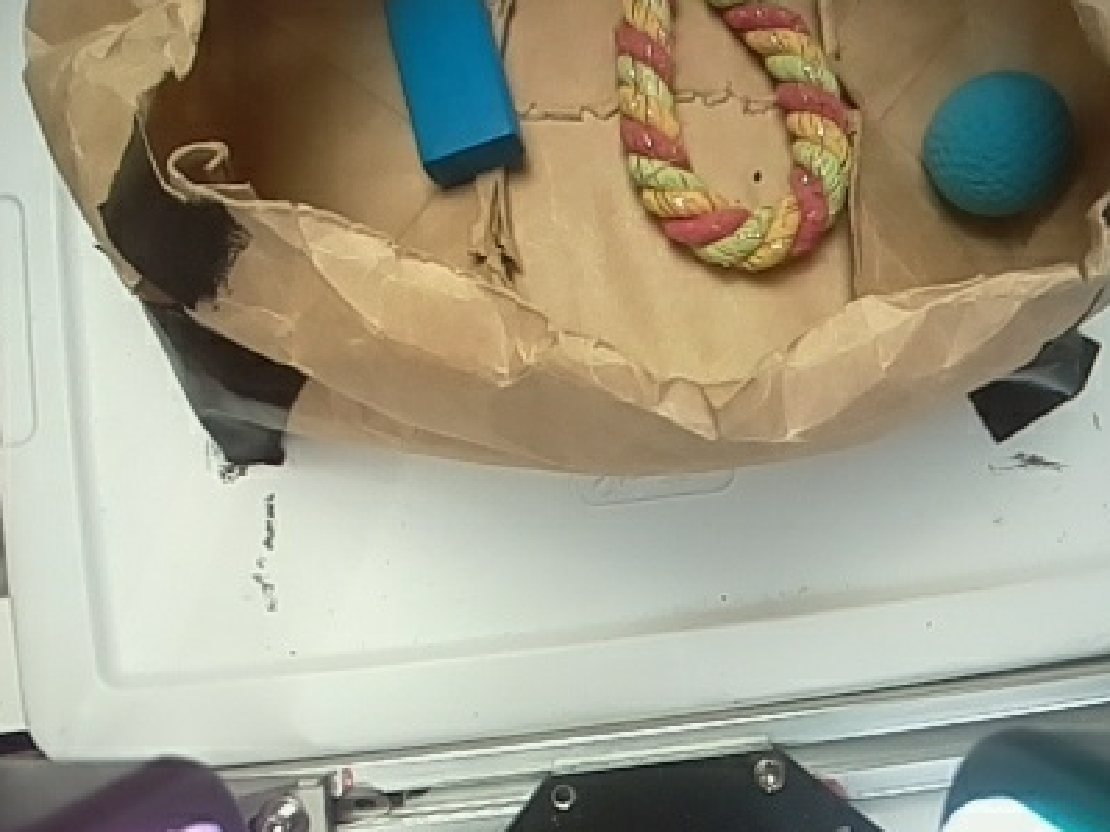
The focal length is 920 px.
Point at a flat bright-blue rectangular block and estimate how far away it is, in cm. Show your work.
Position in the image: (452, 70)
Endpoints: (403, 89), (499, 62)
Span in pixels = sqrt((499 - 403)^2 + (89 - 62)^2) = 100 px
Real span ≈ 3.0 cm
Depth = focal length * real span / span in pixels = 920 * 3.0 / 100 = 27.6 cm
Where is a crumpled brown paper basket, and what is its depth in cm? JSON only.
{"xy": [557, 354], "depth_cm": 15.6}
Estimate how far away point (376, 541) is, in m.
0.280
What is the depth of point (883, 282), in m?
0.269
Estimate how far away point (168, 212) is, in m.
0.159
